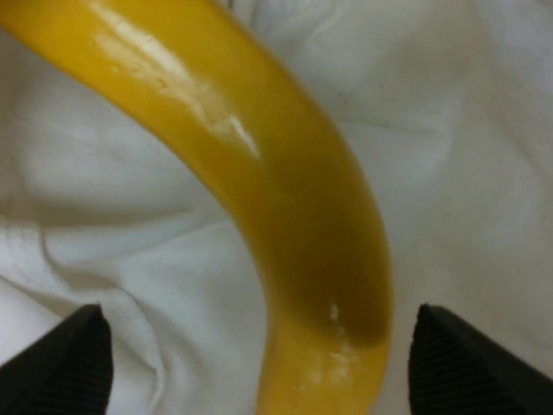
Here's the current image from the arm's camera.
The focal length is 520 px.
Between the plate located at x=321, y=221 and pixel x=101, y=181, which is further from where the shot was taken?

I can't find the plate in this picture.

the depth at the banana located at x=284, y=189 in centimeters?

11.6 cm.

